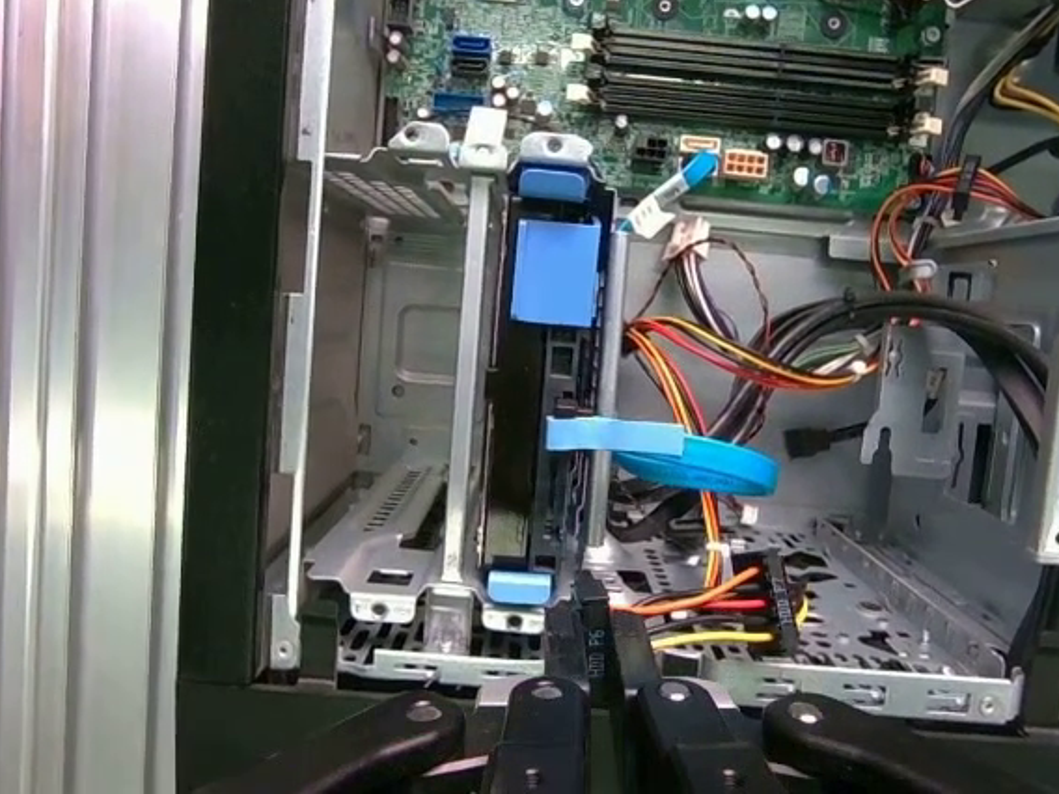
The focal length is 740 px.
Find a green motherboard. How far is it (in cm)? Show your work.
Position in the image: (618, 10)
Edges: (387, 23), (917, 61)
Span in the image = √((917 − 387)² + (61 − 23)²) = 531 px
Physical span ≈ 22.3 cm
Distance from the camera = focal length × physical span ÷ span in the image = 740 × 22.3 ÷ 531 = 31.1 cm
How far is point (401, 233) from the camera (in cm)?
33.7
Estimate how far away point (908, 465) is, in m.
0.292
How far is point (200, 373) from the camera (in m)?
0.171
